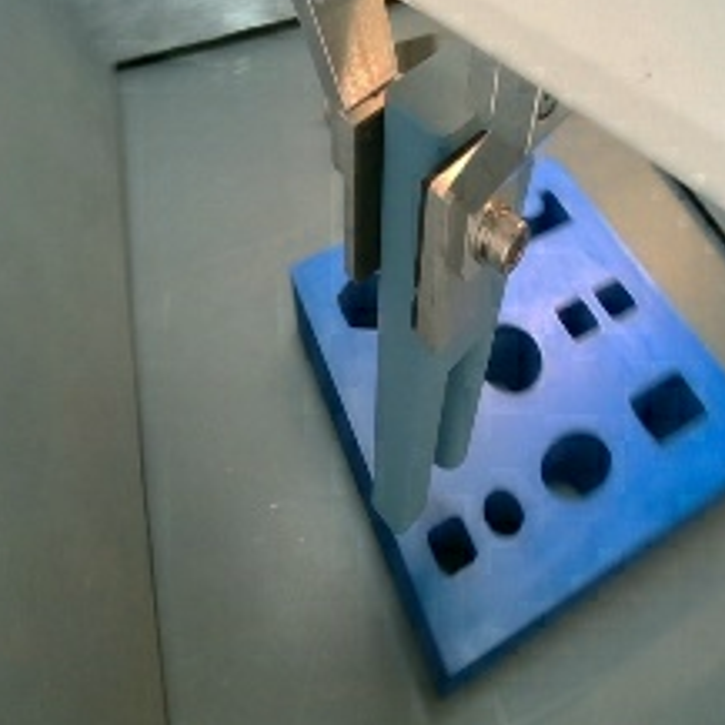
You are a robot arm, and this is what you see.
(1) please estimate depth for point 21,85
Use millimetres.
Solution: 444 millimetres, roughly.
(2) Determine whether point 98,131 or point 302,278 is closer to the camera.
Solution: Point 302,278.
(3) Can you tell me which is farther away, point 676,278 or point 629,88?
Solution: Point 676,278 sits farther back.
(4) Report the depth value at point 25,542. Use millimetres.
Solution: It's roughly 271 millimetres from the lens.
